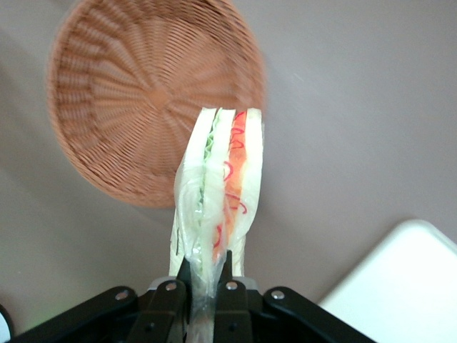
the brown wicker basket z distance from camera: 39.6 centimeters
